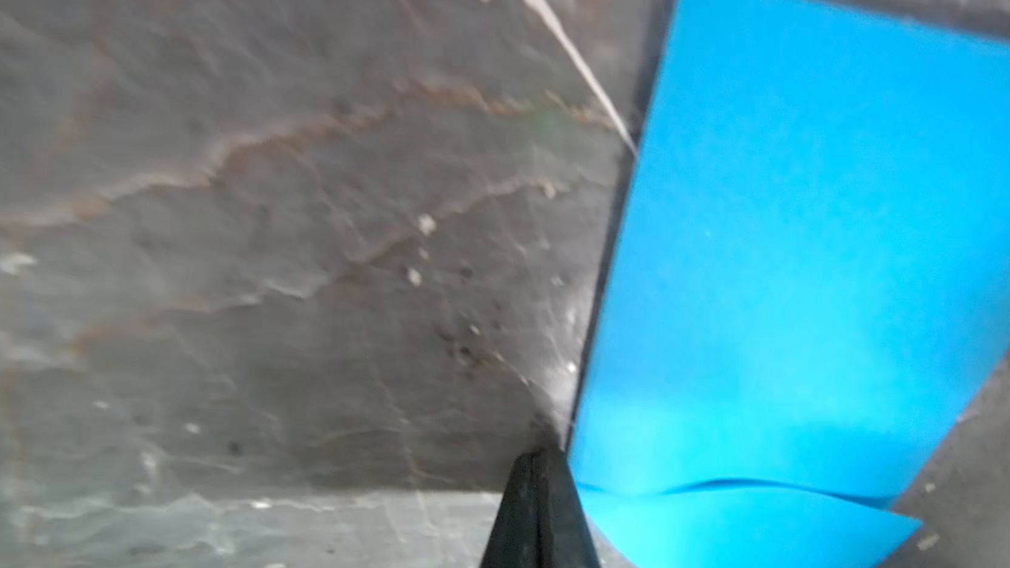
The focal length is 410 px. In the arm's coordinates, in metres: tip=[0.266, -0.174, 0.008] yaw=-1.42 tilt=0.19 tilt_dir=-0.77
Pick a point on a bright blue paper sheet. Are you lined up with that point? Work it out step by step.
Bright blue paper sheet: at (878, 178)
Spot straight below the gripper: (533, 475)
Offset right in the image ~ 0.066 m
Offset up in the image ~ 0.065 m
Image right, in the arm's axes = (cos(yaw), sin(yaw)) = (cos(-1.42), sin(-1.42)) = (0.150, -0.989)
Image up, in the arm's axes = (-sin(yaw), cos(yaw)) = (0.989, 0.150)
Move = offset right * image right + offset up * image up = 0.066 * (0.150, -0.989) + 0.065 * (0.989, 0.150) = (0.074, -0.056) m
Target = tip + move = (0.266, -0.174) + (0.074, -0.056) = (0.340, -0.230) m
Length of the move = sqrt(0.074**2 + (-0.056)**2) = 0.093 m
Lined up (within 0.02 m)? 0.093 >= 0.02, so no
